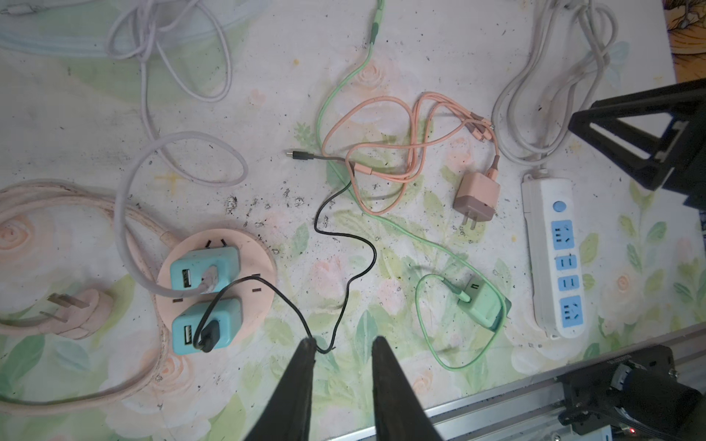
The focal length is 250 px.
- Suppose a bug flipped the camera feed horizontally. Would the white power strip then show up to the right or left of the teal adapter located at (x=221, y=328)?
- left
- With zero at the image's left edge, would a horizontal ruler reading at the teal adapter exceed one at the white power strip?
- no
